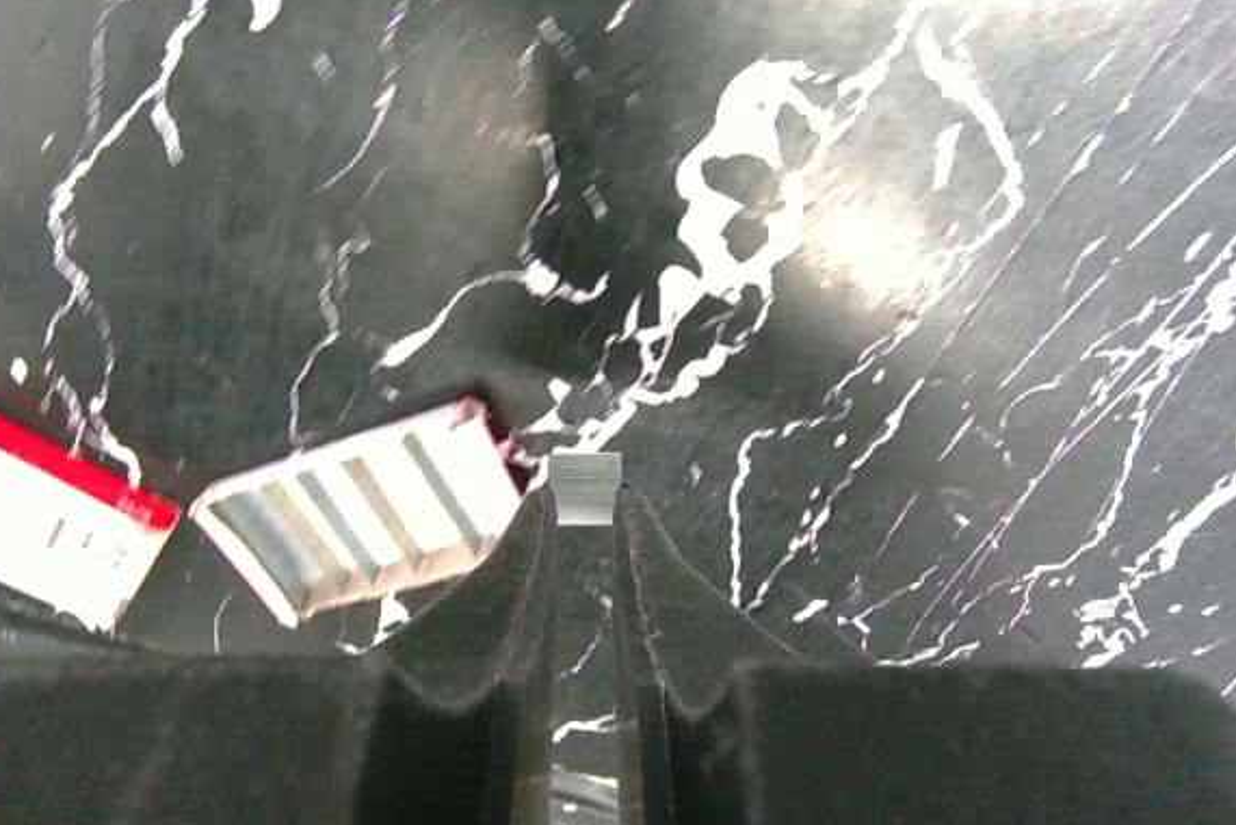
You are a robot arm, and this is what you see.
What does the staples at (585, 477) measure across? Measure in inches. 0.5 inches
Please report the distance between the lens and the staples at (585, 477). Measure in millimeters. 148 millimeters
